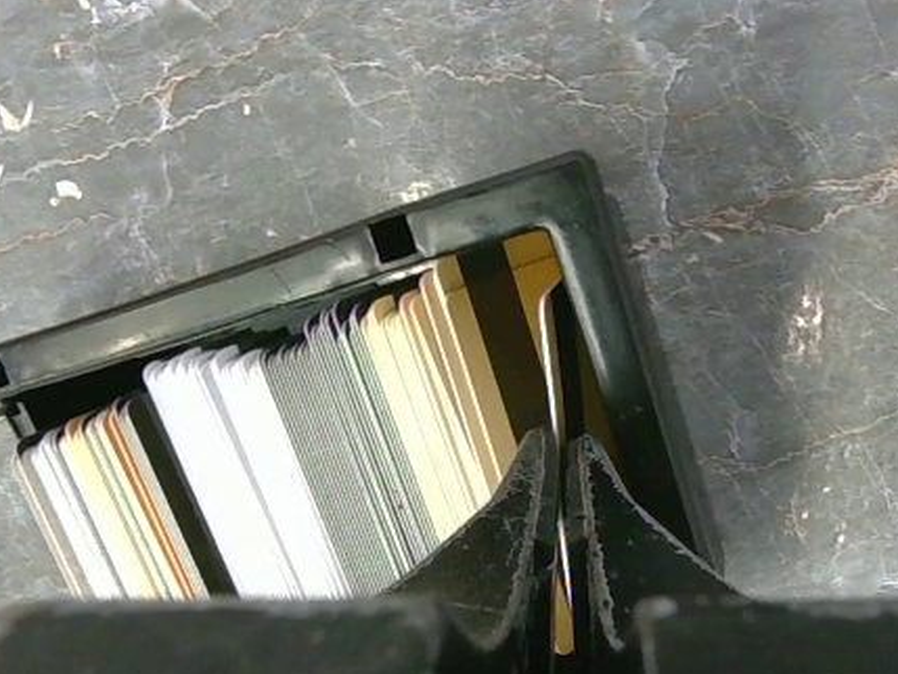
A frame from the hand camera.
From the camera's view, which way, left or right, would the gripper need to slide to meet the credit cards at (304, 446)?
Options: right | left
left

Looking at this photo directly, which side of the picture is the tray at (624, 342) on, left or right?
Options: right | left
right

